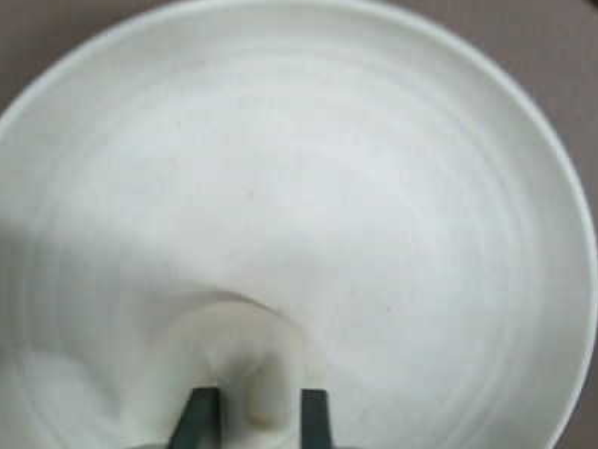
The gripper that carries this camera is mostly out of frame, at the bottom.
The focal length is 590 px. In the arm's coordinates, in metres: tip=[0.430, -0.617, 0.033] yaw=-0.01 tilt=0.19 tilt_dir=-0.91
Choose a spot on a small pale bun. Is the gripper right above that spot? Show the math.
Small pale bun: at (260, 373)
Where the gripper would land: (257, 441)
Gap right in the image ≈ 0.002 m
Gap up in the image ≈ 0.015 m
Image right, in the arm's axes = (cos(yaw), sin(yaw)) = (cos(-0.01), sin(-0.01)) = (1.000, -0.010)
Image up, in the arm's axes = (-sin(yaw), cos(yaw)) = (0.010, 1.000)
Move = gap right · image right + gap up · image up = 0.002 · (1.000, -0.010) + 0.015 · (0.010, 1.000) = (0.002, 0.015) m
New position = tip + move = (0.430, -0.617) + (0.002, 0.015) = (0.432, -0.602) m
Distance to move = √(0.002² + 0.015²) = 0.015 m
Lined up (within 0.02 m)? 0.015 < 0.02, so yes
